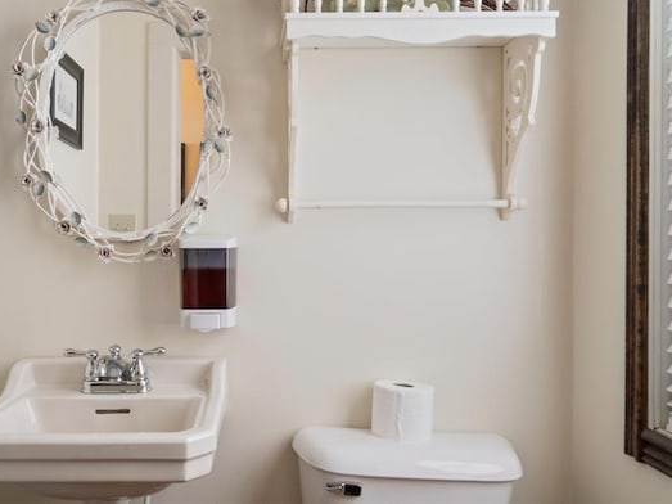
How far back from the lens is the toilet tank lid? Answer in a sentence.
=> The camera sees the toilet tank lid at a depth of 6.7 ft.
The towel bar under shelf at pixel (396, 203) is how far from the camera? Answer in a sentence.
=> Along the camera's viewing axis, the towel bar under shelf at pixel (396, 203) is 7.0 ft out.
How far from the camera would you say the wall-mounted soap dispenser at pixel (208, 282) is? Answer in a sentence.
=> The wall-mounted soap dispenser at pixel (208, 282) is at a depth of 6.9 ft.
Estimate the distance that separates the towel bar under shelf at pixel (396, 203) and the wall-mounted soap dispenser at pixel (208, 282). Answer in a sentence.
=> The segment joining the towel bar under shelf at pixel (396, 203) and the wall-mounted soap dispenser at pixel (208, 282) has a length of 1.4 ft.
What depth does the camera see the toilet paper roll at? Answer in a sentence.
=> The distance between the lens and the toilet paper roll is 6.8 ft.
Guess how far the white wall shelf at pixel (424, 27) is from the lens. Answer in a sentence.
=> From where the picture was taken, the white wall shelf at pixel (424, 27) is about 6.5 ft away.
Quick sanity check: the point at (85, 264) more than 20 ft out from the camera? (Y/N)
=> N
